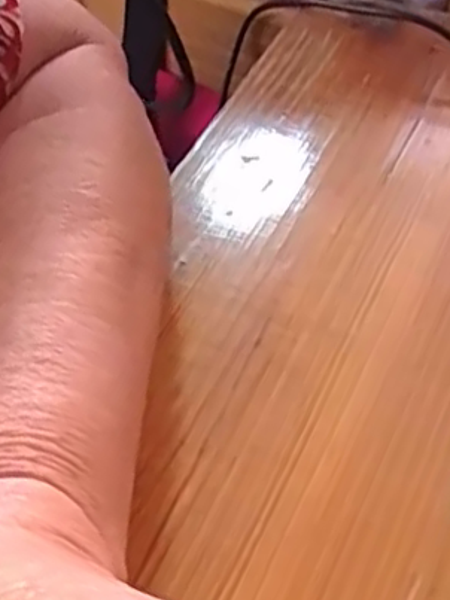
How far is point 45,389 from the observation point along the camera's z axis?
18.1 cm

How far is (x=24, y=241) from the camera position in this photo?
226 mm

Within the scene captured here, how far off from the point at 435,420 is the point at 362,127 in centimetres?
14.8

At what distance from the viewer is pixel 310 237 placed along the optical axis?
1.057 ft

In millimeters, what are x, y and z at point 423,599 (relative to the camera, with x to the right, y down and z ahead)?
(54, 82, 237)

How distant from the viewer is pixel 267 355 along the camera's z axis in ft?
0.942

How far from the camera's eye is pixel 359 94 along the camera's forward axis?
0.379 metres

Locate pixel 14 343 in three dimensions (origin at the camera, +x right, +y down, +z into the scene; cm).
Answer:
(-4.7, 1.0, 19.2)

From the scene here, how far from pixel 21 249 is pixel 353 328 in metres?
0.120

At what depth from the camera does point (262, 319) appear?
0.967 feet

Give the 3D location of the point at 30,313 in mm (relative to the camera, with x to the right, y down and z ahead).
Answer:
(-45, 3, 201)

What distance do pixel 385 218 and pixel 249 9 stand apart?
19.7 centimetres

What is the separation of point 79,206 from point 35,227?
15 mm

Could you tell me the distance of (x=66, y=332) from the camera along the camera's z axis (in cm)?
19.9

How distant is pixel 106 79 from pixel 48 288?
0.096 meters

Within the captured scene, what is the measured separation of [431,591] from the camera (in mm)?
238

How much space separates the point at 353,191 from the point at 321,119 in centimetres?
4.2

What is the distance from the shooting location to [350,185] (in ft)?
1.142
